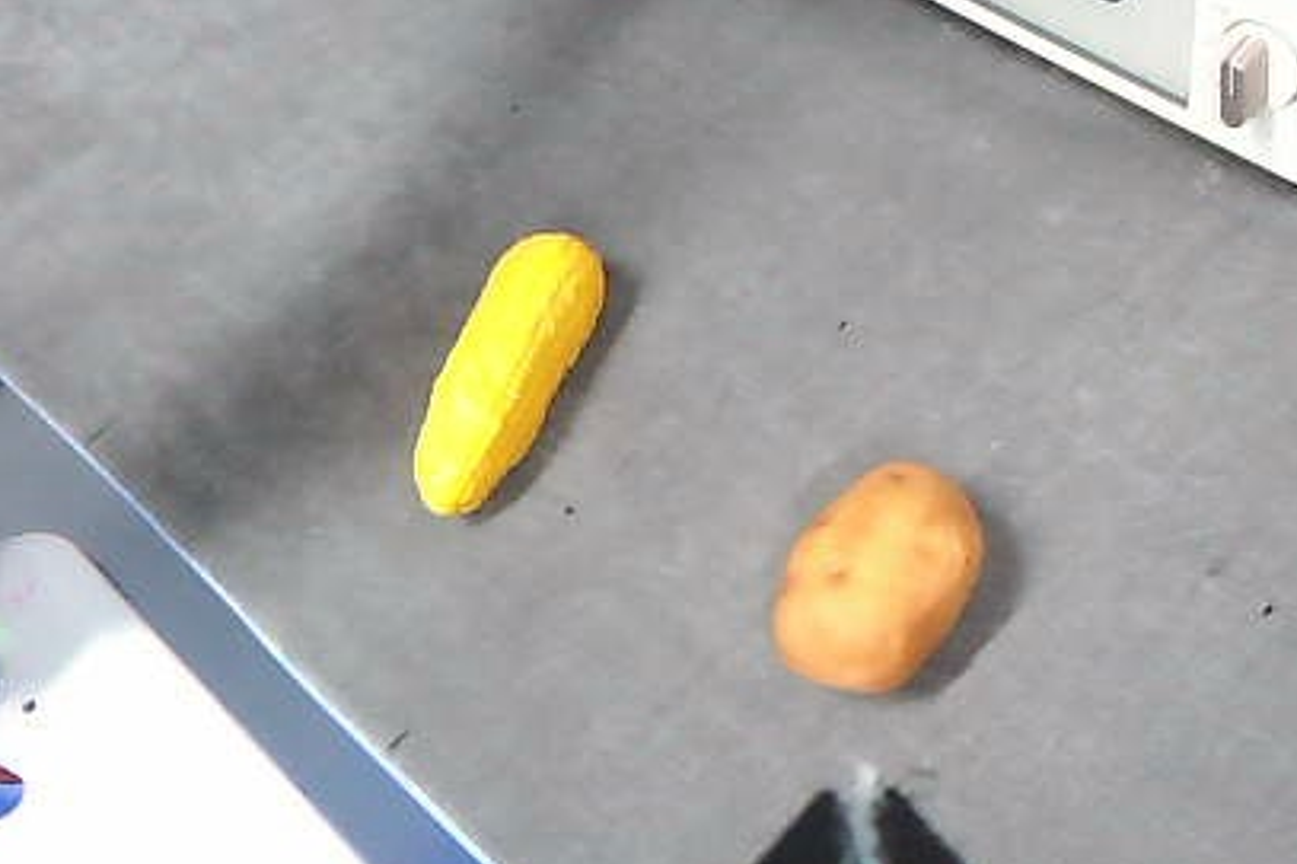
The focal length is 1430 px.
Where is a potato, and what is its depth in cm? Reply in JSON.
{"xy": [884, 569], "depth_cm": 49.0}
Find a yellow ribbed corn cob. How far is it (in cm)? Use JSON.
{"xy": [530, 326], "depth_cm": 57.9}
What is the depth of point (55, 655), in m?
0.576
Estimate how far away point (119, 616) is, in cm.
58.3
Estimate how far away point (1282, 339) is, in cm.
57.4
